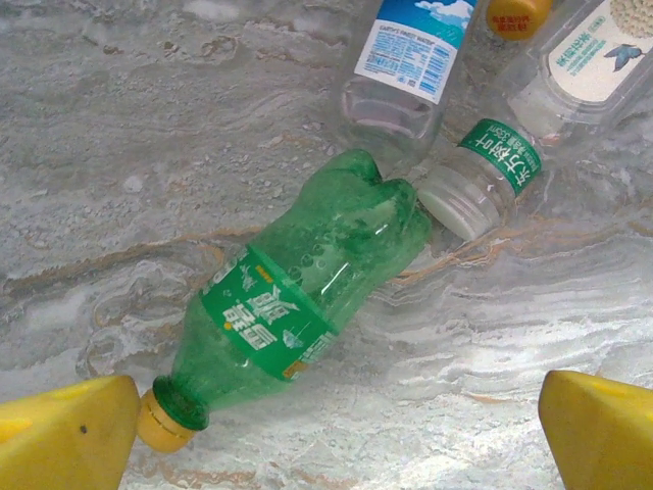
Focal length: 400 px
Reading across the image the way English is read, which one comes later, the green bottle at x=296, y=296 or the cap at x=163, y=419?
The green bottle
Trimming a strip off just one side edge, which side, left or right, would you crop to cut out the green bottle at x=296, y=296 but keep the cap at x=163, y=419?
Right
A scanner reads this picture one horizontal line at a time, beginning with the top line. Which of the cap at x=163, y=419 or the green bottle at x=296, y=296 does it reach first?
The green bottle
